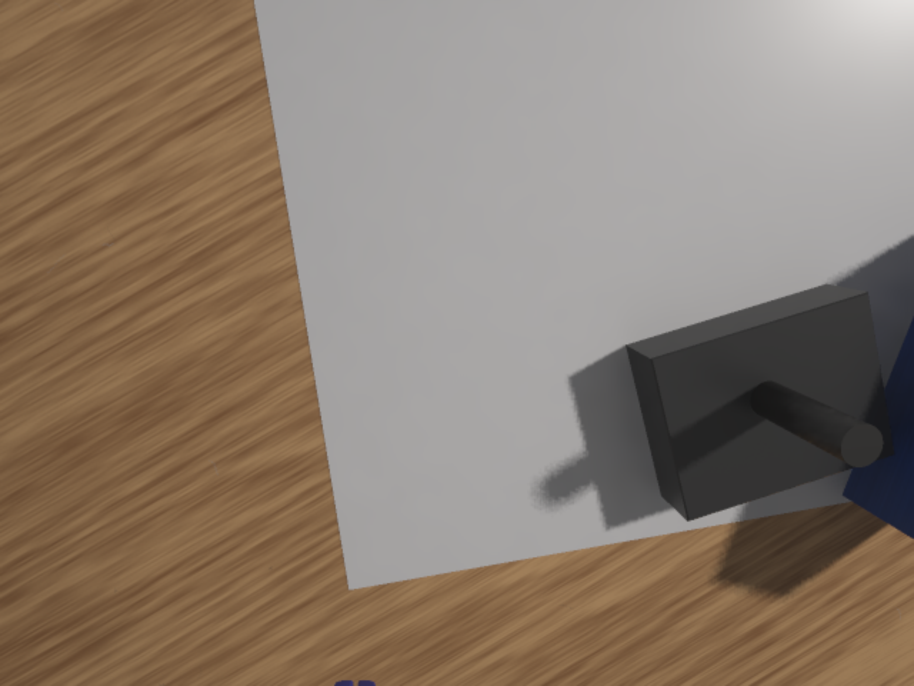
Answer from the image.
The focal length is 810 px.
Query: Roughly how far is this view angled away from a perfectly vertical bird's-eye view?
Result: 13°.
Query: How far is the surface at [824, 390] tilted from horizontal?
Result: 0°.
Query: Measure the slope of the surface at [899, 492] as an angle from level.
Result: 90°.
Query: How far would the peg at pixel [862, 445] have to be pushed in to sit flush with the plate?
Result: 48 millimetres.
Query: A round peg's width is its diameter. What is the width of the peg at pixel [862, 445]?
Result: 12 millimetres.
